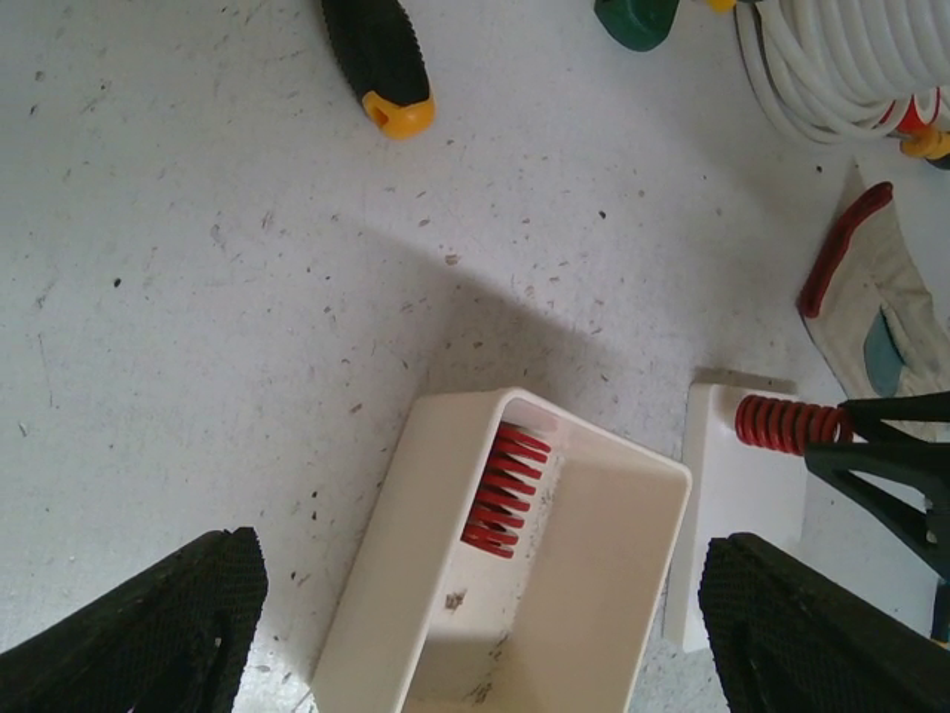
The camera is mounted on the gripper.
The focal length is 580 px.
In the left-right direction, the screwdriver near (x=374, y=40) is displaced from the claw by 42 mm left.
Moving straight along its axis, the tool tip reaches the level of the screwdriver near (x=374, y=40) after 165 mm.
For pointing at the screwdriver near (x=374, y=40), the required shift in the wrist image is up.
